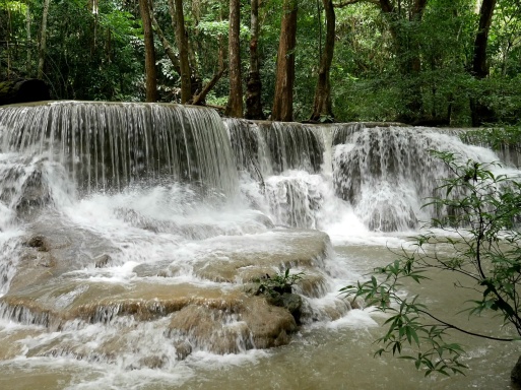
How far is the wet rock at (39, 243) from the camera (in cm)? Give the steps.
Edge pixels: (27, 241), (49, 249)
Physical size ≈ 29.8 cm
Size in pixels = √((49 - 27)² + (249 - 241)²) = 23 px
Focal length ≈ 490 px
Distance = focal length × physical size / size in pixels = 490 × 29.8 / 23 = 634.9 cm
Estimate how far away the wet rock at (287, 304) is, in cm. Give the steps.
Edge pixels: (265, 295), (301, 321)
Physical size ≈ 39.0 cm
Size in pixels = √((301 - 265)² + (321 - 295)²) = 44 px
Distance = focal length × physical size / size in pixels = 490 × 39.0 / 44 = 434.3 cm
